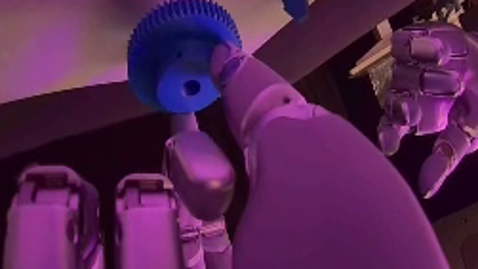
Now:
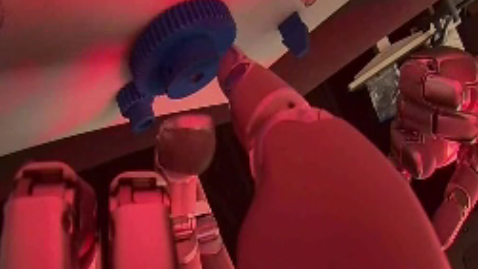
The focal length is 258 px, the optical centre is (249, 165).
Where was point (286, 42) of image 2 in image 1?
[288, 10]
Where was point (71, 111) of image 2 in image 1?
[89, 59]
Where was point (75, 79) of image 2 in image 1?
[97, 25]
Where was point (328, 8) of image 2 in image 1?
out of view
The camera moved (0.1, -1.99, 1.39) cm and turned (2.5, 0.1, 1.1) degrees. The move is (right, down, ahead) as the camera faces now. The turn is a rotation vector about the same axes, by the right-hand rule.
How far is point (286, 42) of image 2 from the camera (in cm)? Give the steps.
Same point in image 1: (288, 10)
Lens distortion: too large to triangulate
Depth by eye: about 18.6 cm
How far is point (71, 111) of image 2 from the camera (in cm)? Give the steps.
Same point in image 1: (89, 59)
Lens distortion: too large to triangulate
Depth by eye: about 12.2 cm
